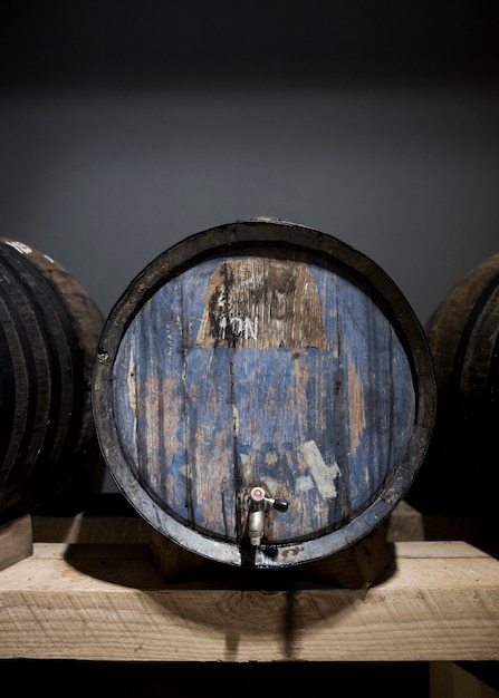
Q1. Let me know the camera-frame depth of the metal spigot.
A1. 1.33 meters

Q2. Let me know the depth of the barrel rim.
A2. 1.36 meters

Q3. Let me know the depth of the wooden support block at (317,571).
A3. 1.47 meters

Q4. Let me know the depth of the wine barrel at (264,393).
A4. 1.37 meters

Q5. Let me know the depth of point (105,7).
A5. 1.96 meters

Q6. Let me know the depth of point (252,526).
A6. 1.31 meters

